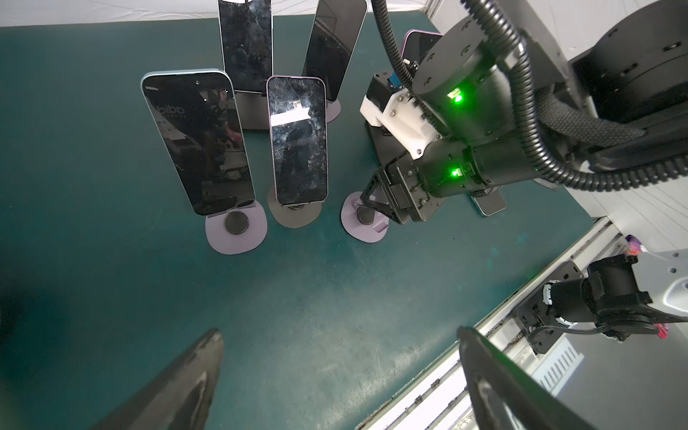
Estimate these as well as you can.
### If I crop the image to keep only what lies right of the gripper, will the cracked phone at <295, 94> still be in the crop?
no

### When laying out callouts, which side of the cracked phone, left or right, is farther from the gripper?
left

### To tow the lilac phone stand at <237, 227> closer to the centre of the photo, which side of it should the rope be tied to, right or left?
right

